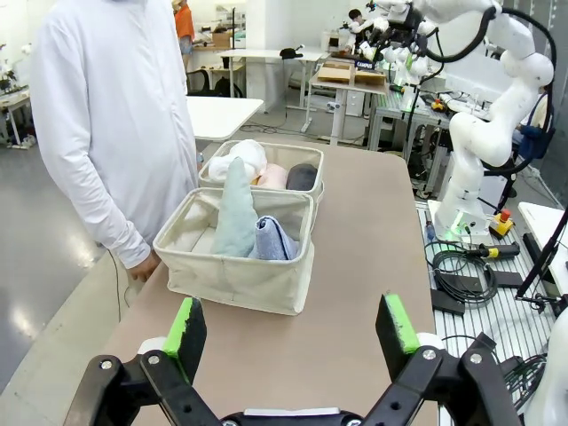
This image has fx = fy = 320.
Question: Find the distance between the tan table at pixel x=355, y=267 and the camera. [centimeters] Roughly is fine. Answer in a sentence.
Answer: The range from the camera to the tan table at pixel x=355, y=267 is 69 cm.

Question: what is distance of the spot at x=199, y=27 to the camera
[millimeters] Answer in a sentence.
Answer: Along the camera's viewing axis, the spot at x=199, y=27 is 4142 mm out.

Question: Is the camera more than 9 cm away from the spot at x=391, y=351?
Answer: Yes

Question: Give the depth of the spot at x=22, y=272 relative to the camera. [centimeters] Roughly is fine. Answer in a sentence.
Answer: Along the camera's viewing axis, the spot at x=22, y=272 is 170 cm out.

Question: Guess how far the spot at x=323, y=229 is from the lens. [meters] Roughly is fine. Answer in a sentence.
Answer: The spot at x=323, y=229 has a depth from the camera of 0.80 m.

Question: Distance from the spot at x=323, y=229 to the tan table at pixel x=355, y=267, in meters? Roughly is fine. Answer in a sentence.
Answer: The actual distance between the tan table at pixel x=355, y=267 and the spot at x=323, y=229 is close to 0.14 m.

